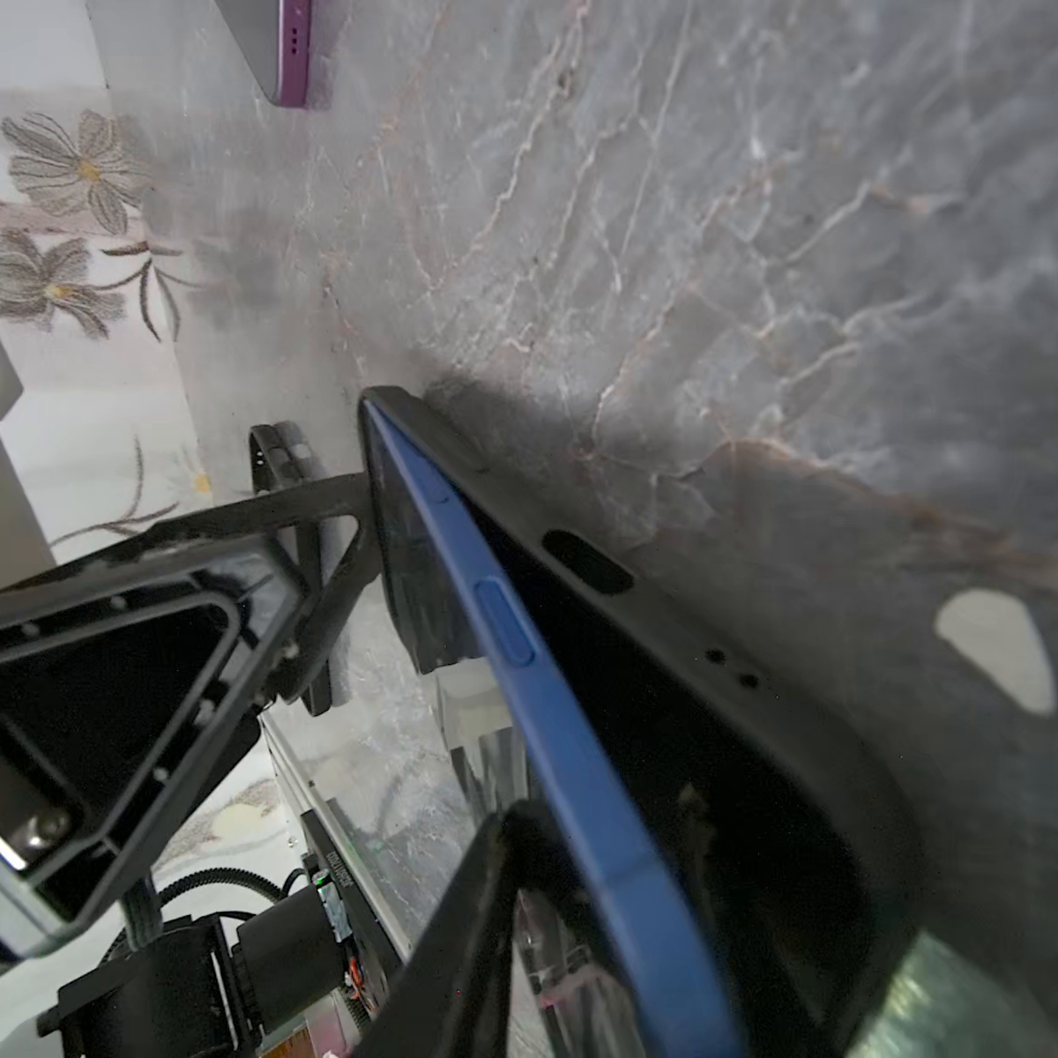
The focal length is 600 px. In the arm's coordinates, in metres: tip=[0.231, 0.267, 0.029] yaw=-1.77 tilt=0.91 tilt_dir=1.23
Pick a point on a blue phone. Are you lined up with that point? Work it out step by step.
Blue phone: at (683, 989)
Spot straight below the gripper: (678, 786)
Error right in the image ≈ 0.033 m
Error up in the image ≈ 0.025 m (as if seen from straight overhead; perspective puts the point's pixel below the landing spot)
Image right, in the arm's axes = (cos(yaw), sin(yaw)) = (cos(-1.77), sin(-1.77)) = (-0.198, -0.980)
Image up, in the arm's axes = (-sin(yaw), cos(yaw)) = (0.980, -0.198)
Move = error right × image right + error up × image up = 0.033 × (-0.198, -0.980) + 0.025 × (0.980, -0.198) = (0.018, -0.037) m
Target = tip + move = (0.231, 0.267) + (0.018, -0.037) = (0.249, 0.230) m
Length of the move = √(0.018² + (-0.037)²) = 0.041 m
Lined up (within 0.02 m)? 0.041 ≥ 0.02, so no
